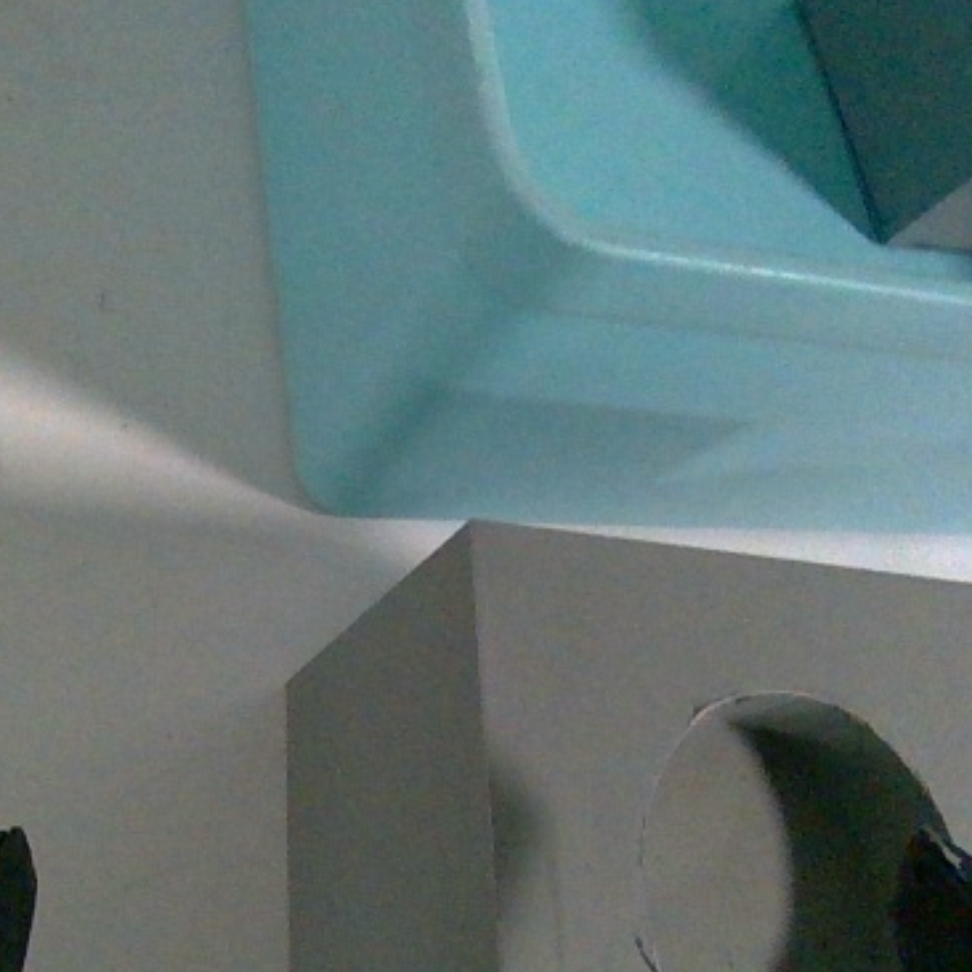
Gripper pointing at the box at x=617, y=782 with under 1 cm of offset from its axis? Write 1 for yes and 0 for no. 0
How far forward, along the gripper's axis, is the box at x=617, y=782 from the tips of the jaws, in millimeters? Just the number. 20
